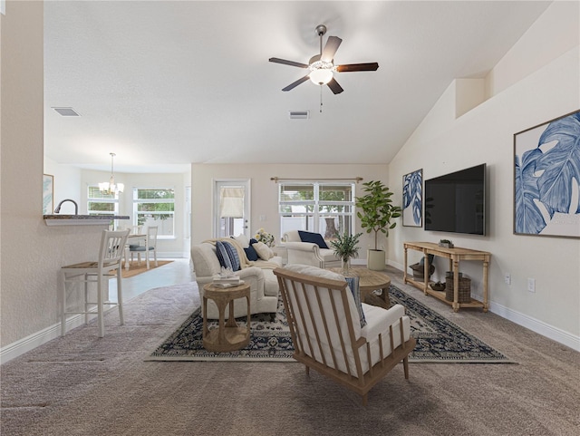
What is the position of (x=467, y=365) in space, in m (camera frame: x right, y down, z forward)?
(1.35, 1.12, 2.04)

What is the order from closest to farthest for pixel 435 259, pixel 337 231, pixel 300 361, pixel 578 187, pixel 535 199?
pixel 300 361
pixel 578 187
pixel 535 199
pixel 435 259
pixel 337 231

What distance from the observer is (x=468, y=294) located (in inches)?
128

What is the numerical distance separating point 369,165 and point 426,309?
405 cm

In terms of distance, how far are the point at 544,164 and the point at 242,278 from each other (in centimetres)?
319

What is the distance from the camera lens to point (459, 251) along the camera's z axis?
129 inches

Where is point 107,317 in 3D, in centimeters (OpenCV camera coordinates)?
(-206, 112, 303)

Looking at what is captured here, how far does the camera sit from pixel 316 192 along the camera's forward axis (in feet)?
21.7

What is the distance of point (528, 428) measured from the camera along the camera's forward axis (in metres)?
1.44

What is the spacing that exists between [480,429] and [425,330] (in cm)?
127

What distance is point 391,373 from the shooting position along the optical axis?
6.42 feet

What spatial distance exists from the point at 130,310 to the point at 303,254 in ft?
8.78

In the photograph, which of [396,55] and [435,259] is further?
[435,259]

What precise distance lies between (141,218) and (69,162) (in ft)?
7.46

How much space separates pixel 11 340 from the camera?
216cm

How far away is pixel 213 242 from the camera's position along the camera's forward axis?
3.41m

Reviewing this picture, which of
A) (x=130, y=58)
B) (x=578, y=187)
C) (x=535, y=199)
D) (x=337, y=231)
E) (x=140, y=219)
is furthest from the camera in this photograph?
(x=140, y=219)

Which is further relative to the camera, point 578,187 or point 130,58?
point 130,58

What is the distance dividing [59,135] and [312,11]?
5371 mm

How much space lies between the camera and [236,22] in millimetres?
3066

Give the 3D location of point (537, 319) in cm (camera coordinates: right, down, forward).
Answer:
(245, 100, 266)

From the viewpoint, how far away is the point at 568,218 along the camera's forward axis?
7.77 ft

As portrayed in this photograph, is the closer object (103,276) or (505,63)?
(103,276)
